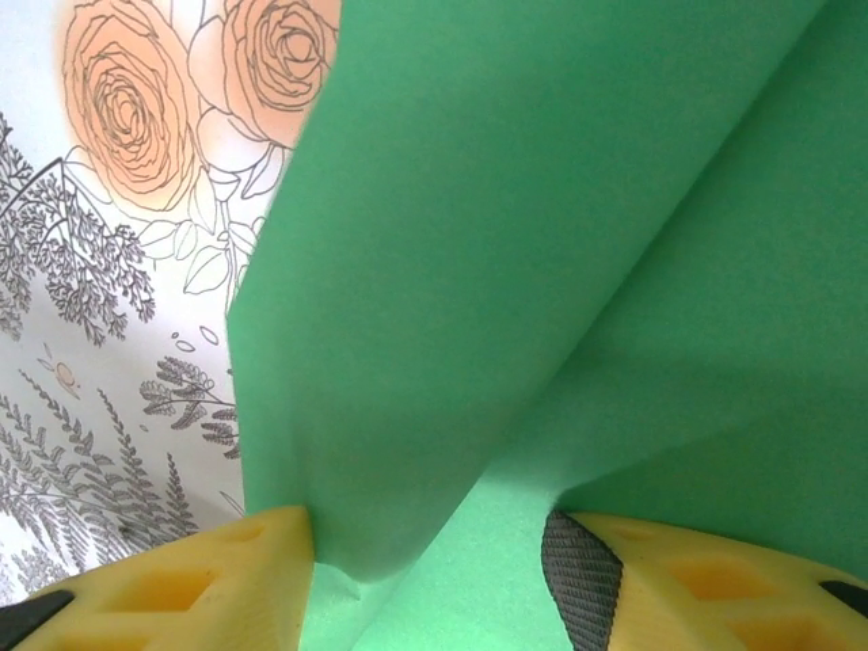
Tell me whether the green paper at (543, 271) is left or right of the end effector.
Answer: Right.
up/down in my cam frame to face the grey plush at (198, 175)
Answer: Not in view.
